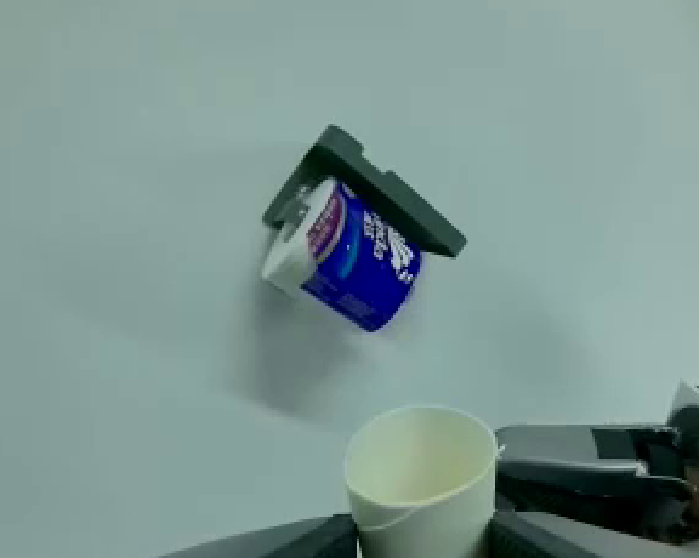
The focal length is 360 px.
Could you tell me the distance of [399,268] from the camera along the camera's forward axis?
0.301 meters

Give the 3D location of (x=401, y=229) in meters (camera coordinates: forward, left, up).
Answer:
(0.355, -0.050, 0.049)

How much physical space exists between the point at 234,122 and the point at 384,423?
35.1cm

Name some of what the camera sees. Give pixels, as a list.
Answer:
- empty cardboard tube (423, 491)

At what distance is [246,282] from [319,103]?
0.662ft

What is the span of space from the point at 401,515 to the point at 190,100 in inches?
15.59

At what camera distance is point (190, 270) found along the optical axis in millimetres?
373

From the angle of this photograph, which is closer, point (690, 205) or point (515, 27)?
point (515, 27)

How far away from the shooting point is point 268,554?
0.075 metres

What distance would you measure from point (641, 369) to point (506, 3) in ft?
2.353

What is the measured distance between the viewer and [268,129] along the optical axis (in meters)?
0.372

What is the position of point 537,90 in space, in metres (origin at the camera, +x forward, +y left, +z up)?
(0.440, -0.243, 0.266)

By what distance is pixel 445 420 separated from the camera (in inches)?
4.04

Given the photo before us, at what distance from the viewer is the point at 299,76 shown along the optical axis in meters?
0.371

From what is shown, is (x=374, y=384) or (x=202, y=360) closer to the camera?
(x=202, y=360)

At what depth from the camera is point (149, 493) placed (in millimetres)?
389

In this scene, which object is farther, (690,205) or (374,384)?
(690,205)

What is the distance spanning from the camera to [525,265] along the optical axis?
47.8 centimetres
